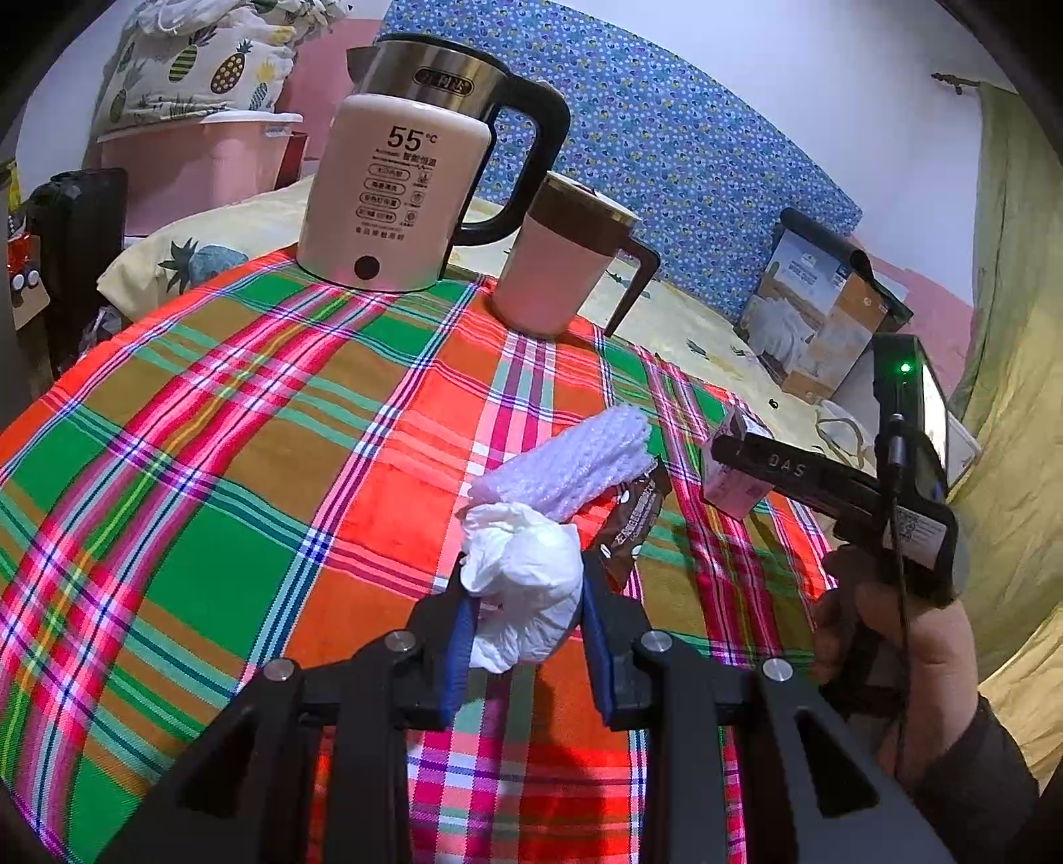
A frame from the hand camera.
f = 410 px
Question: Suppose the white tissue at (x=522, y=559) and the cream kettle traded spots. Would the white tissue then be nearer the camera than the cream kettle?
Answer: no

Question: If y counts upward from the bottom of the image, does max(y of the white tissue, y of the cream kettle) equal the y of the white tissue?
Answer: no

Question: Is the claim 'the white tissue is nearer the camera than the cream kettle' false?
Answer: no

